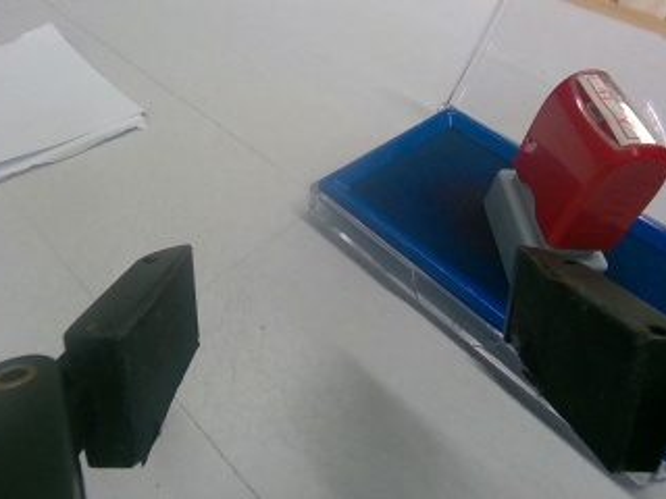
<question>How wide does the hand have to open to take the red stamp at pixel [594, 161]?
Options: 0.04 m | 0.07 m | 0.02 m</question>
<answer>0.04 m</answer>
